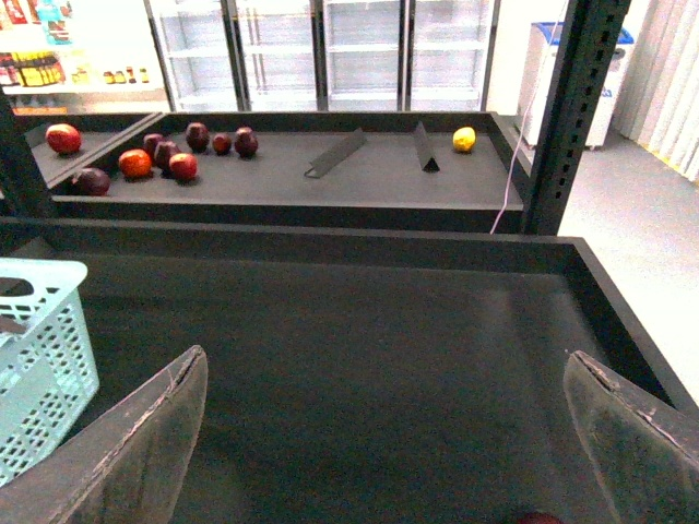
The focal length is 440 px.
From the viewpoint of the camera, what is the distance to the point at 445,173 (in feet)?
4.065

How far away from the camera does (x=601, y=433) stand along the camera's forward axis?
87 mm

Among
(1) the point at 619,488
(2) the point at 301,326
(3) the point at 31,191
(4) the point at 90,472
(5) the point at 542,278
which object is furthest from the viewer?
(3) the point at 31,191

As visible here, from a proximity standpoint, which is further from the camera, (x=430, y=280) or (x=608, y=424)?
(x=430, y=280)

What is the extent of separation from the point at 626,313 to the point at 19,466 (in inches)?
31.36

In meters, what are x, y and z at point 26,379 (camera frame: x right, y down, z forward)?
(-0.351, 0.122, 0.468)

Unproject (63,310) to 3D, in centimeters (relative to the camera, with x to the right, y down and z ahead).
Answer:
(-32.4, 4.9, 48.8)

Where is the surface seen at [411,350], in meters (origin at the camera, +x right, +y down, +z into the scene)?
(0.093, 0.127, 0.658)

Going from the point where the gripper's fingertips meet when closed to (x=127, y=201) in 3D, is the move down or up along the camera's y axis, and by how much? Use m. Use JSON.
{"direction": "up", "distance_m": 0.170}

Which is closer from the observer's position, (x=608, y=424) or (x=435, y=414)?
(x=608, y=424)

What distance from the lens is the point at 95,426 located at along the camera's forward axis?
0.069 m

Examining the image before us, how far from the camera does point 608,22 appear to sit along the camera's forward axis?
619 millimetres

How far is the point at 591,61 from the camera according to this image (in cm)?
64.7

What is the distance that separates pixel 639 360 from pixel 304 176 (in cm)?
93.4

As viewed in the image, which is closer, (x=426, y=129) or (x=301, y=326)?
(x=301, y=326)

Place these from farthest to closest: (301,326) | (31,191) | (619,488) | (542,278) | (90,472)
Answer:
(31,191)
(542,278)
(301,326)
(619,488)
(90,472)

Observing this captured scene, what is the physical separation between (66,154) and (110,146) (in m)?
0.291

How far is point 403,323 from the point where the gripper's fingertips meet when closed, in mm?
620

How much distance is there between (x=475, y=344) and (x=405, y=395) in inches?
6.04

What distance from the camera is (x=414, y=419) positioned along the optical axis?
553 millimetres

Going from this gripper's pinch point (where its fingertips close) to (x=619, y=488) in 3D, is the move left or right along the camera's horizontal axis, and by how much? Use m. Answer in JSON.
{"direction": "right", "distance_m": 0.044}

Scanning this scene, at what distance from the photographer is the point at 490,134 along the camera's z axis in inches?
58.13

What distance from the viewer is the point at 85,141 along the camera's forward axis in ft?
5.172

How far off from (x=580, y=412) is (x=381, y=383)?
52.7 centimetres

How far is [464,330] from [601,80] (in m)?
0.439

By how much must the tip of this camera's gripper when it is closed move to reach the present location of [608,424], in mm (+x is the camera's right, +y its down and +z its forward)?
(43, 8, -16)

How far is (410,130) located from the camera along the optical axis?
1587 millimetres
